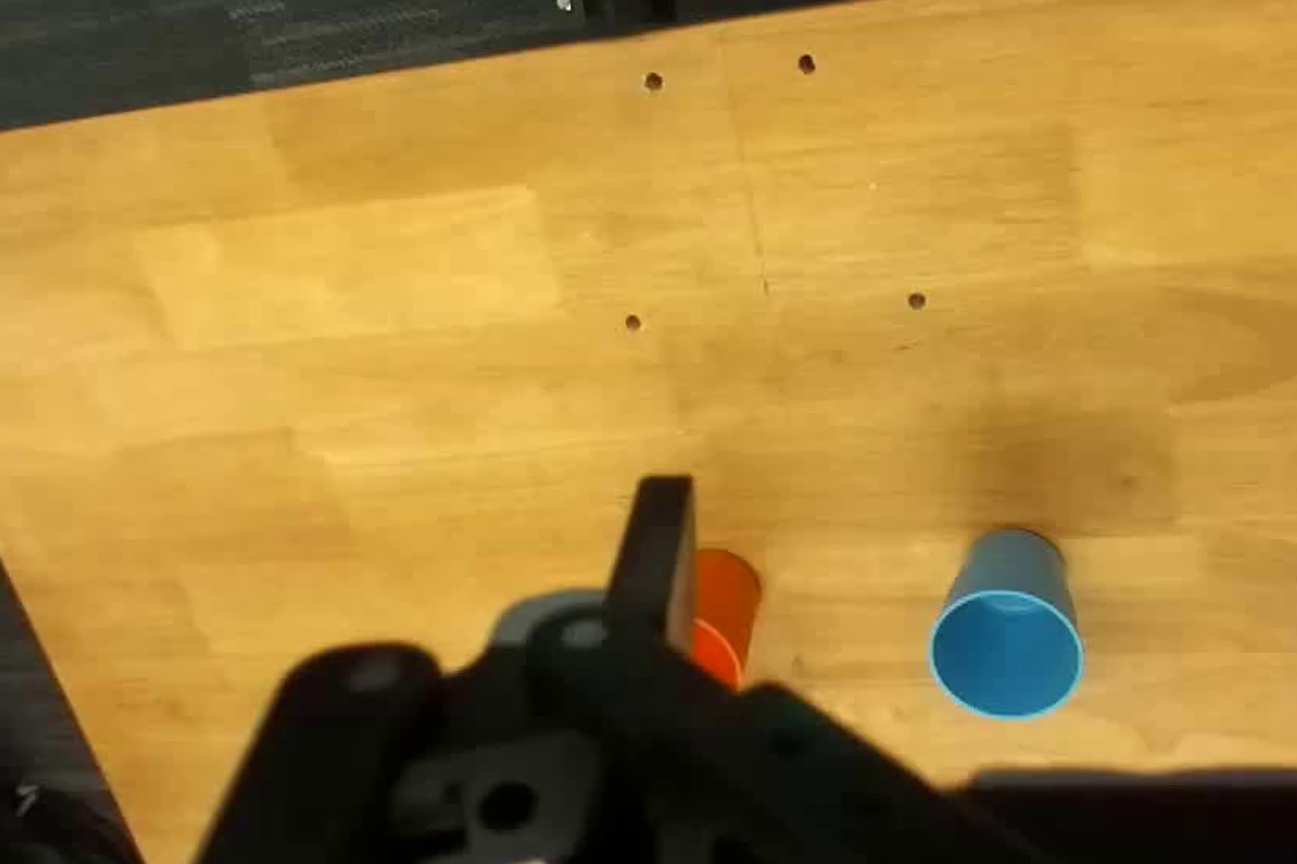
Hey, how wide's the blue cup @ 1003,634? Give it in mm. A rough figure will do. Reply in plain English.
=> It measures about 73 mm.
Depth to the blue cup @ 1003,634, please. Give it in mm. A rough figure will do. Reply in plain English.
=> It's about 640 mm away.
